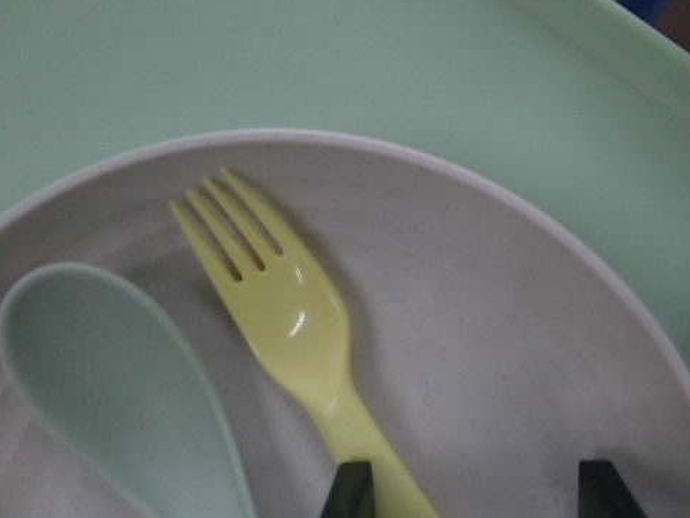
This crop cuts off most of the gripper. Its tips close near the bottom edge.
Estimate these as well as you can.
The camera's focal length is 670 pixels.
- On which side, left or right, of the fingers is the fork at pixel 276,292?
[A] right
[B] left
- B
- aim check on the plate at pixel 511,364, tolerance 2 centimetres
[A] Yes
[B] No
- B
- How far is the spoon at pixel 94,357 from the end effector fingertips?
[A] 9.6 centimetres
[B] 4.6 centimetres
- A
